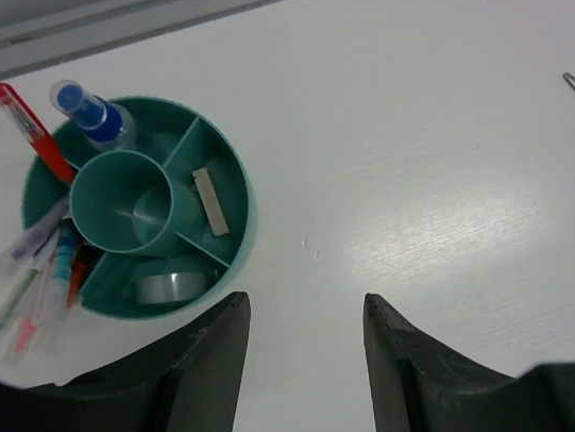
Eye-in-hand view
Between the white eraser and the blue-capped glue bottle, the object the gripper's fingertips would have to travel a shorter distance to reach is the blue-capped glue bottle.
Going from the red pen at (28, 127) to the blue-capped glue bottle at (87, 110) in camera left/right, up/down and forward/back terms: 5.0 cm to the right, 0.1 cm up and 2.5 cm back.
